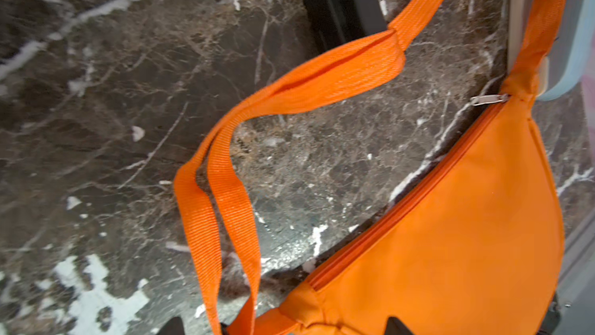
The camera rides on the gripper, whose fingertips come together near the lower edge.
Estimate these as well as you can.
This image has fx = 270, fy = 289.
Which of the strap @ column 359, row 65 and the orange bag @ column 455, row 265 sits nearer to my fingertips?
The strap

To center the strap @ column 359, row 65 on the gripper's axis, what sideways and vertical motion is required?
5.0 cm right, 7.1 cm up

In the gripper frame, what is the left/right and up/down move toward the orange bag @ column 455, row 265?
15.6 cm right, 8.7 cm down

